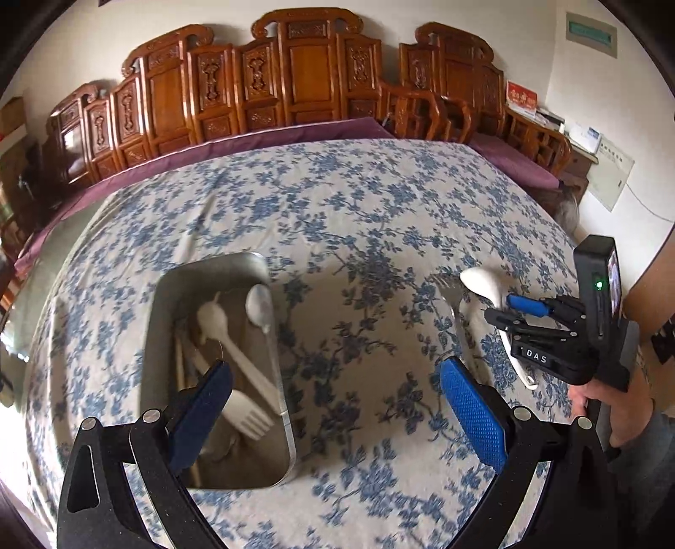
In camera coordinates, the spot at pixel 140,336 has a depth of 23.9 centimeters.
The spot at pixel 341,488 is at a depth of 16.1 centimeters.
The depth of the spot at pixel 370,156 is 52.1 centimeters.
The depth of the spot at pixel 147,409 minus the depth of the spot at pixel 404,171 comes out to -32.9 centimeters.
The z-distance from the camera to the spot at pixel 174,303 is 23.9 centimeters.
